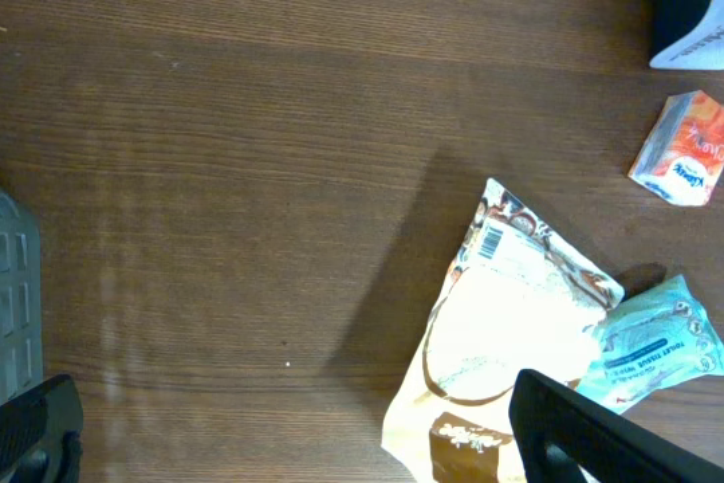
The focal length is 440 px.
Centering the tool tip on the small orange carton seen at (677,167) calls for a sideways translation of 28.9 centimeters right.
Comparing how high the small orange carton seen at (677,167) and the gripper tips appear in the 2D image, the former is higher.
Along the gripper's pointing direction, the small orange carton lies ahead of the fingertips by 25.1 centimeters.
